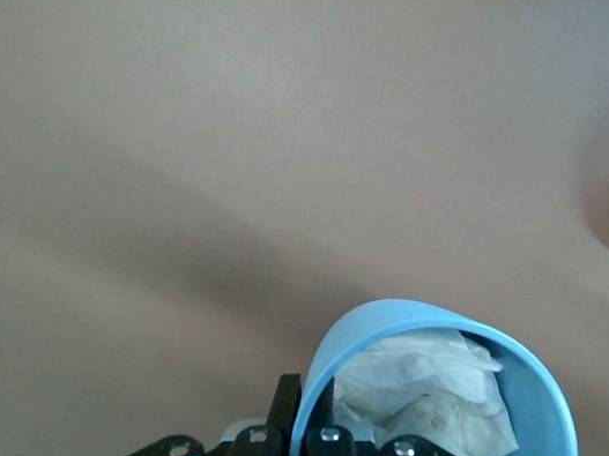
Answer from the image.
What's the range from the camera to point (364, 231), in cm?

The depth is 30.5 cm.

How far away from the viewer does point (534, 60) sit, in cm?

That's 29.4 cm.

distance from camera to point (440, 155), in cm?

I'd estimate 30.0 cm.

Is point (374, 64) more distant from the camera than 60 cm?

No

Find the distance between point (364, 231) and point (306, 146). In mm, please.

Approximately 69 mm.

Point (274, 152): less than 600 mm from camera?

Yes

